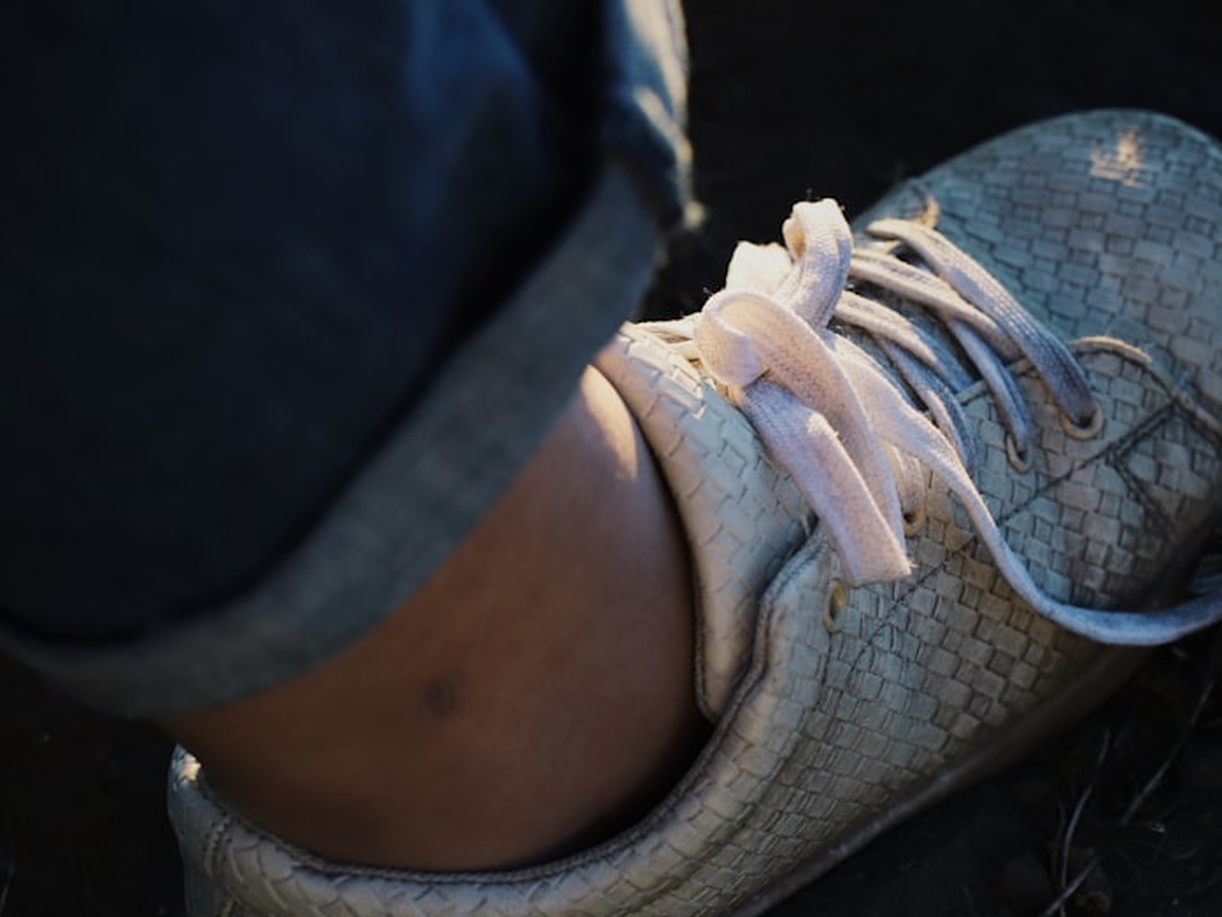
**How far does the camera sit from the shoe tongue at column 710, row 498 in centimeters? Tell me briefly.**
I'd say 45.0 centimeters.

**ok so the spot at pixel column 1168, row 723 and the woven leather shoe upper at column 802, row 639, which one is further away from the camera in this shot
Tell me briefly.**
The spot at pixel column 1168, row 723 is the farther one.

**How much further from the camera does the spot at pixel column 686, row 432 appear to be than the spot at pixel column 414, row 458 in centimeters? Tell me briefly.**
Approximately 9.0 centimeters.

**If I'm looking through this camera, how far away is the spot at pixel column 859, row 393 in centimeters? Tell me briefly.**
Roughly 48.2 centimeters.

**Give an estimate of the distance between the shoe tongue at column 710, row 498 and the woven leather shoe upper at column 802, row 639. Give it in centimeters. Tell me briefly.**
Roughly 3.1 centimeters in a straight line.

